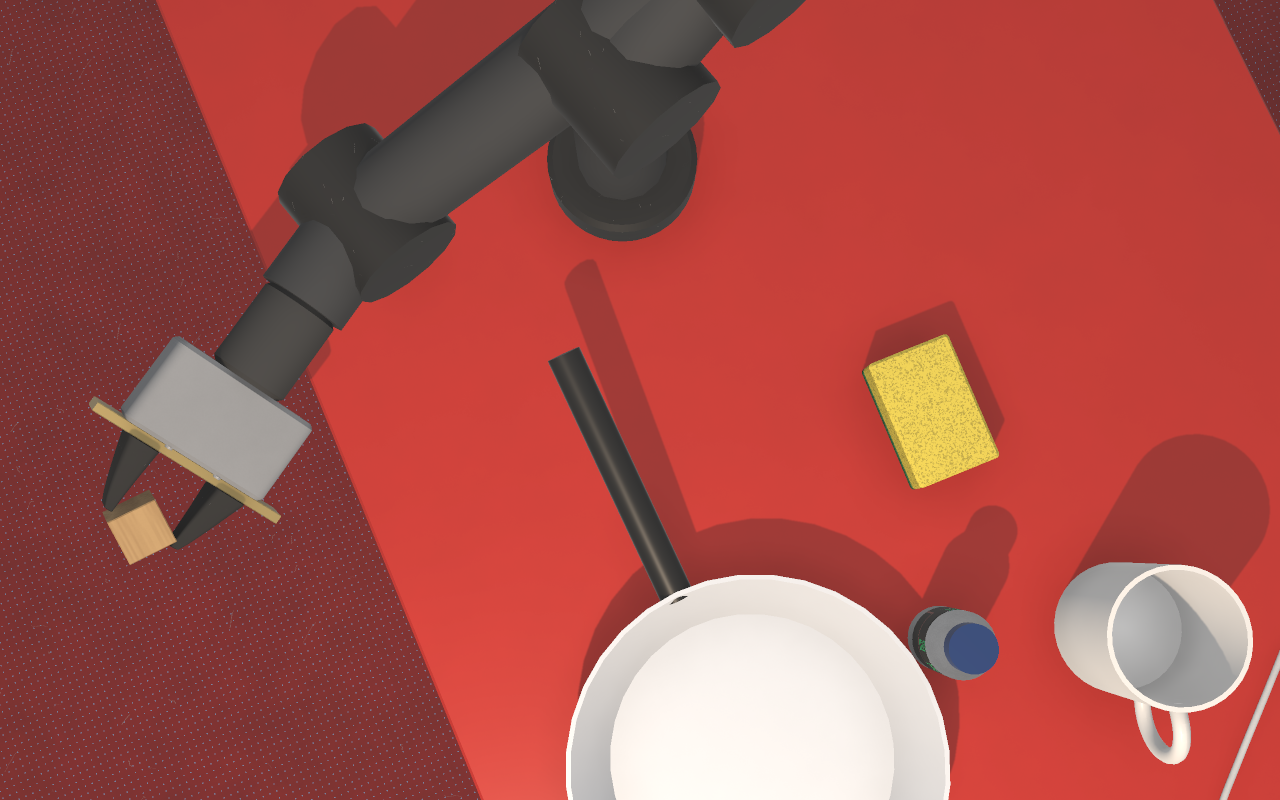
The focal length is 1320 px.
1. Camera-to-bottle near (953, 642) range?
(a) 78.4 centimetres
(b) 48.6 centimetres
(a)
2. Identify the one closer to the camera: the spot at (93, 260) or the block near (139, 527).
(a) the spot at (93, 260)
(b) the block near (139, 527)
(b)
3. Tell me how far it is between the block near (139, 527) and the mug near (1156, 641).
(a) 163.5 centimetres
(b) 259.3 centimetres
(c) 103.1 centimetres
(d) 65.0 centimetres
(d)
